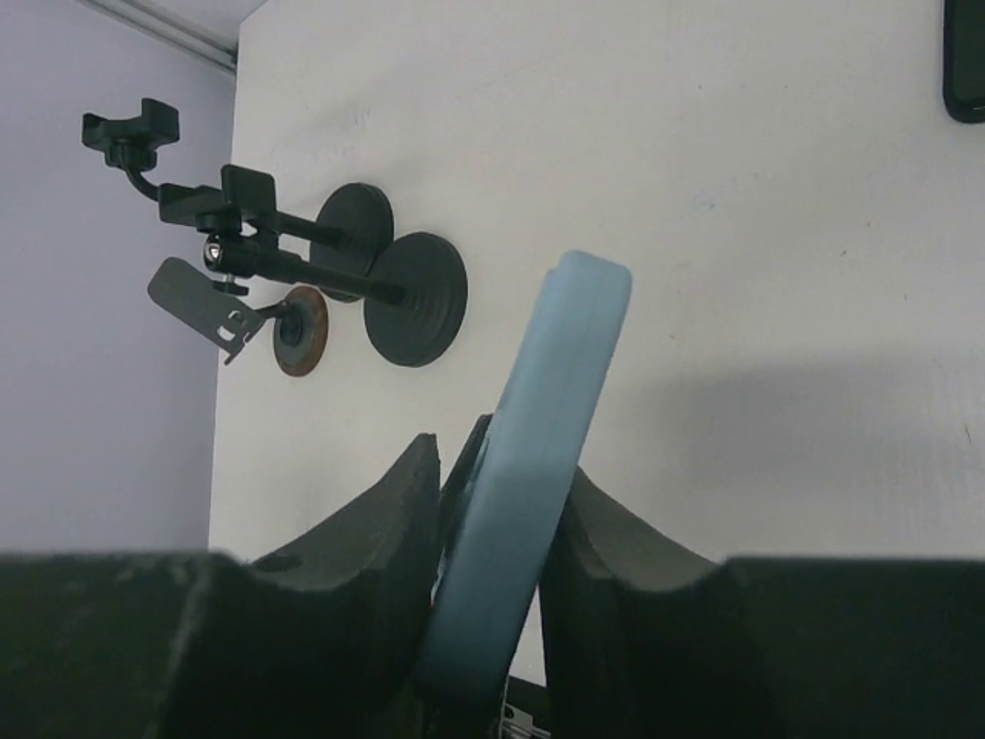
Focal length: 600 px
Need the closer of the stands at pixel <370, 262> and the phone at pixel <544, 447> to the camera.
The phone is nearer the lens.
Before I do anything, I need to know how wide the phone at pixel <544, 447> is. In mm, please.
Best guess: 15 millimeters.
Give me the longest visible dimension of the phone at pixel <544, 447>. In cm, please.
Around 7.2 centimeters long.
